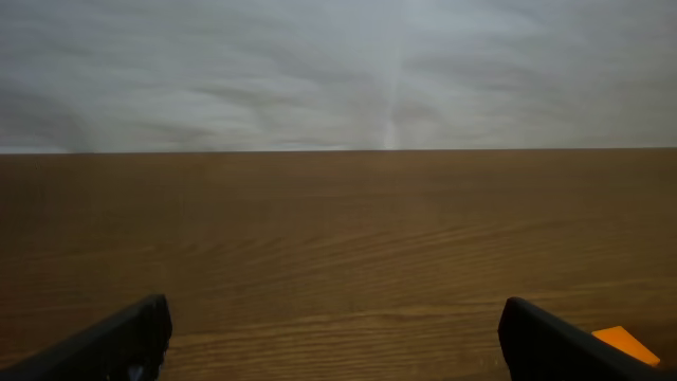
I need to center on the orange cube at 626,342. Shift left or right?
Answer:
right
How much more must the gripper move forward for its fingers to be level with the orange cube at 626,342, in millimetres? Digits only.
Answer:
160
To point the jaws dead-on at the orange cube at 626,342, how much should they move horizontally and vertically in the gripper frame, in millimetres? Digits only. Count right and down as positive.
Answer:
[258, 185]
